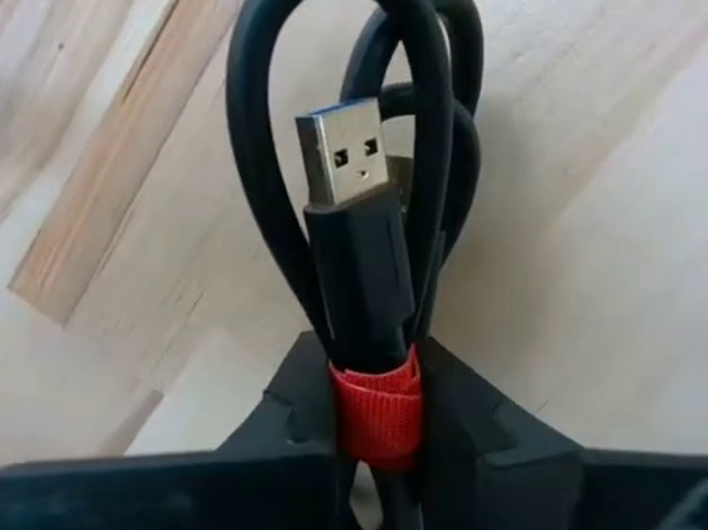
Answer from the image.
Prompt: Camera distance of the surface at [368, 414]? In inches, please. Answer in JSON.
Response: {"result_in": 2.8}

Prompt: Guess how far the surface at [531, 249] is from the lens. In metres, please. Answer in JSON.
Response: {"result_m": 0.105}

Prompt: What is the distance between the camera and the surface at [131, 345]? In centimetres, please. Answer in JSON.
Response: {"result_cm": 11.1}

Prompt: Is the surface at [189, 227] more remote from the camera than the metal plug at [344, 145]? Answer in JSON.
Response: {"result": true}

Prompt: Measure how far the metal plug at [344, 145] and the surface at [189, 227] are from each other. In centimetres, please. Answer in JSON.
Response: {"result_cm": 5.2}

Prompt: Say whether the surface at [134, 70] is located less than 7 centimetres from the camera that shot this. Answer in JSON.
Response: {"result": false}

